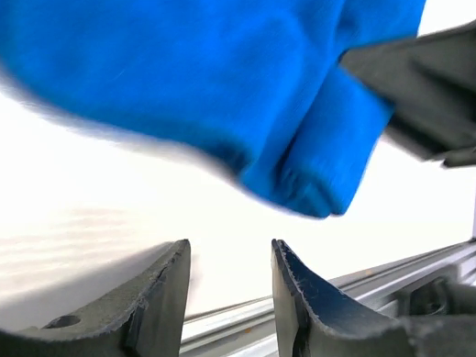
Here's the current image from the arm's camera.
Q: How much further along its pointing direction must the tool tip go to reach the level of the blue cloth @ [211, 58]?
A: Looks like 49 millimeters.
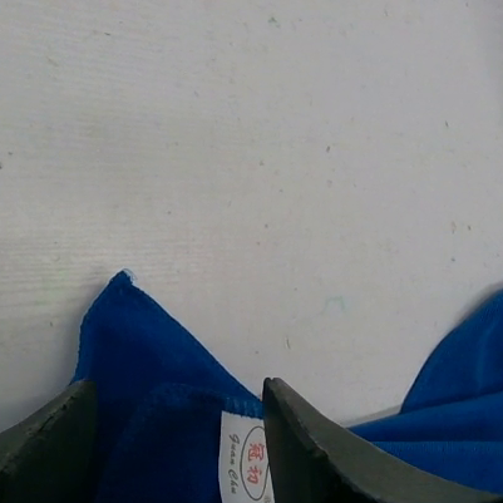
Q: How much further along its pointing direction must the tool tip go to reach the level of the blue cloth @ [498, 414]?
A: Looks like 56 millimeters.
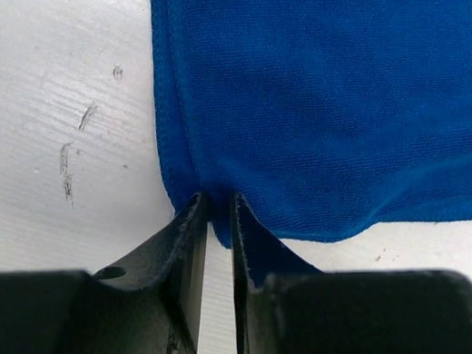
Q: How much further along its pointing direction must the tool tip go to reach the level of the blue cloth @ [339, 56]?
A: Looks like 48 millimeters.
